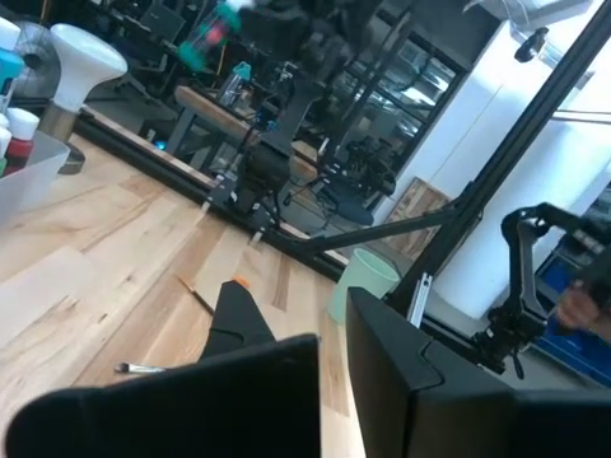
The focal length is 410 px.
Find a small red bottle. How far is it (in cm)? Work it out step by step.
Pixel: (23, 120)
Edge pixels: (20, 167), (23, 109)
Size in the image = √((23 − 20)² + (167 − 109)²) = 58 px
Actual size ≈ 5.8 cm
Depth = focal length × actual size ÷ size in the image = 410 × 5.8 ÷ 58 = 41.0 cm
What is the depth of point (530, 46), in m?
3.62
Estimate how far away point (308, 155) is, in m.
2.19
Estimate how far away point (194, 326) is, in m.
0.44
